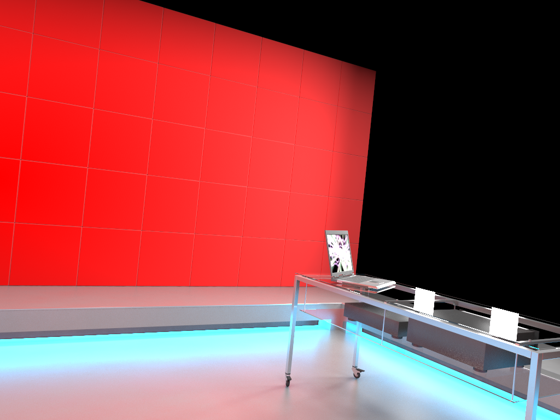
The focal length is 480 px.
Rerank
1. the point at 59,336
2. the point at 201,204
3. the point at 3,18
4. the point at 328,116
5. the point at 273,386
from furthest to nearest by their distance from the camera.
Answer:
the point at 328,116 → the point at 201,204 → the point at 3,18 → the point at 59,336 → the point at 273,386

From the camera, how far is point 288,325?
4.45 m

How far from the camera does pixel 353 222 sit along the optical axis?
5537 millimetres

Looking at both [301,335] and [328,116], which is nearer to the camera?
[301,335]

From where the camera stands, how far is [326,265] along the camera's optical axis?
5375 millimetres

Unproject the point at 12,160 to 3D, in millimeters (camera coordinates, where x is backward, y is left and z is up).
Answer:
(-3795, 2095, 387)

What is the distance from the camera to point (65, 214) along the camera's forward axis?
401cm

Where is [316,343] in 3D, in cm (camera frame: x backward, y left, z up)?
(-396, -30, -109)

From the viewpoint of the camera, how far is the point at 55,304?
3384 millimetres

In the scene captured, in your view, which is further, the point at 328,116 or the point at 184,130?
the point at 328,116

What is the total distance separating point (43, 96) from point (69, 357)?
2.09m

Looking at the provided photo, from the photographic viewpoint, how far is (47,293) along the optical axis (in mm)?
3683

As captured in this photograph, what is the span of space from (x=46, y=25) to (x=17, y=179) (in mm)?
1240

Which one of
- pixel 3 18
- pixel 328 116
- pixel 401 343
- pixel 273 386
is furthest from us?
pixel 328 116

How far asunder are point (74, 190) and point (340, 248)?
2.40 m

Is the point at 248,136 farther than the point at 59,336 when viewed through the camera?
Yes

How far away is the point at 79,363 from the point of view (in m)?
2.98

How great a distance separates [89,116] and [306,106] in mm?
2178

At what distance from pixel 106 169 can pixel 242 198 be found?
4.31ft

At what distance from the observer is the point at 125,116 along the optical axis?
4206mm

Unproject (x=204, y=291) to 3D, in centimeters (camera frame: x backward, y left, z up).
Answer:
(-440, 68, -74)

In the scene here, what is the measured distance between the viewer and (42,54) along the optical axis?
12.7 ft

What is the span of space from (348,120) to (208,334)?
2.85 m
